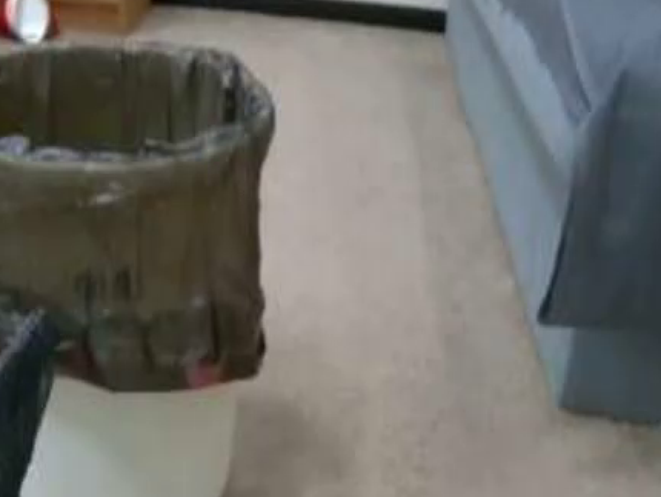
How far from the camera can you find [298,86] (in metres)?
1.593

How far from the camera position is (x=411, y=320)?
2.972ft

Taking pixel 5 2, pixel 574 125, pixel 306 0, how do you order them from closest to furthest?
pixel 574 125 → pixel 5 2 → pixel 306 0

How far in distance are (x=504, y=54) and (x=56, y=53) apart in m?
0.646

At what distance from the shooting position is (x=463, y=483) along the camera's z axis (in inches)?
26.78

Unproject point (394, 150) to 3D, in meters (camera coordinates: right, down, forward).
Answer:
(0.113, -0.128, 1.363)

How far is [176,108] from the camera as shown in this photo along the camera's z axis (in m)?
0.668

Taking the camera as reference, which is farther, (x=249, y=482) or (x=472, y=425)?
(x=472, y=425)

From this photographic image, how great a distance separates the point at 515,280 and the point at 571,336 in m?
0.250

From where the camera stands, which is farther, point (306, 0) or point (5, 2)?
point (306, 0)

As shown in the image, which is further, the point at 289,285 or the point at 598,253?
the point at 289,285

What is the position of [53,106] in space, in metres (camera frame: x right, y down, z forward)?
(-0.238, -0.090, 0.653)

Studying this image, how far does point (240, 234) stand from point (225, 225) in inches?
0.55

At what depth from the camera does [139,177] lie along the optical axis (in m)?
0.468

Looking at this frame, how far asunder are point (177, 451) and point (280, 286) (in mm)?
401

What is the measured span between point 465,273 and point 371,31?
111.3cm

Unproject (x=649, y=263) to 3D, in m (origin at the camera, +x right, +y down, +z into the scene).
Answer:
(0.282, 0.011, 0.668)

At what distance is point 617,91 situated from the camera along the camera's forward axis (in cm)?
64.5

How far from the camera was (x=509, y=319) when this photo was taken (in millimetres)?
927

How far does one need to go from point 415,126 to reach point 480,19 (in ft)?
0.626

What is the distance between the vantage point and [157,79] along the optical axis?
0.664 m

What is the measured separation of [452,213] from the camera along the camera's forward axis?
1166mm

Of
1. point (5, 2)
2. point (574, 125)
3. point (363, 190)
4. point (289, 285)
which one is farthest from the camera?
point (5, 2)
